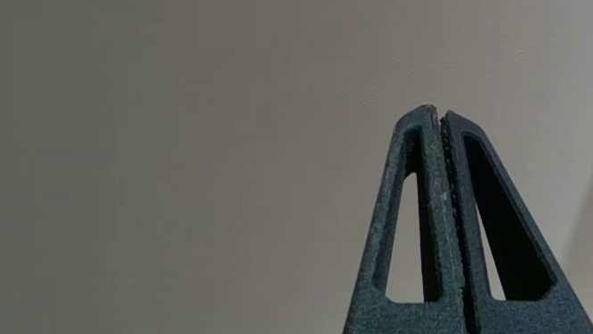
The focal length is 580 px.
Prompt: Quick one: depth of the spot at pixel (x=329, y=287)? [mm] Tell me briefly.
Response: The depth of the spot at pixel (x=329, y=287) is 636 mm.

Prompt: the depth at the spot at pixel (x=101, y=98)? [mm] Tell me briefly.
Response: The z-distance from the camera to the spot at pixel (x=101, y=98) is 476 mm.

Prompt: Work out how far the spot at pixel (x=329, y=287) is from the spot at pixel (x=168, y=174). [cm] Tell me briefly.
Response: Between the spot at pixel (x=329, y=287) and the spot at pixel (x=168, y=174), the distance is 22.1 cm.

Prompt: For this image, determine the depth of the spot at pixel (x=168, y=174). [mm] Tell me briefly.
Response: The spot at pixel (x=168, y=174) sits 526 mm from the camera.

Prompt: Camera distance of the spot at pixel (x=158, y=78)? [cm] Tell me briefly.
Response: The distance from the camera to the spot at pixel (x=158, y=78) is 46.2 cm.

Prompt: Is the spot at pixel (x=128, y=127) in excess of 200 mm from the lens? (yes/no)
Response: yes

